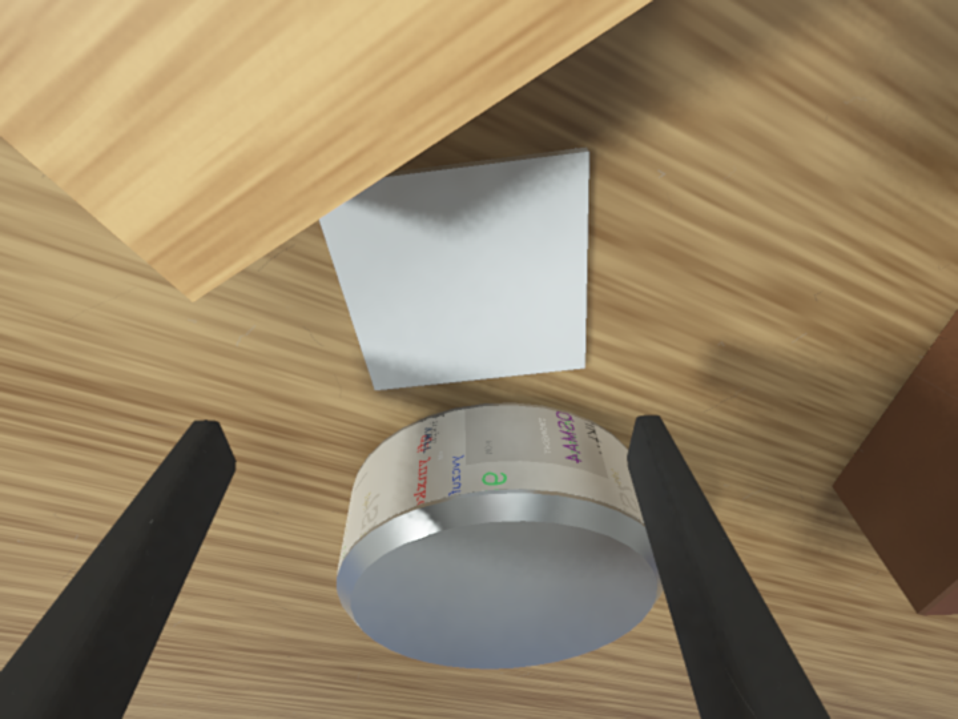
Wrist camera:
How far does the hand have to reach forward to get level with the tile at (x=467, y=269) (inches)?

Approximately 1.1 inches.

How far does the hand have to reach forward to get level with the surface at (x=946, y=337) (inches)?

Approximately 1.3 inches.

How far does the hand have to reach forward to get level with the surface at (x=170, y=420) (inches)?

Approximately 1.2 inches.

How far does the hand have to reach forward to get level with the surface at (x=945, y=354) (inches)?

Approximately 1.2 inches.

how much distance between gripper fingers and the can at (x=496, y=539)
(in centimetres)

Approximately 3.1 centimetres.

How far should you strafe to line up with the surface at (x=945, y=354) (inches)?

Right: 4.7 inches.

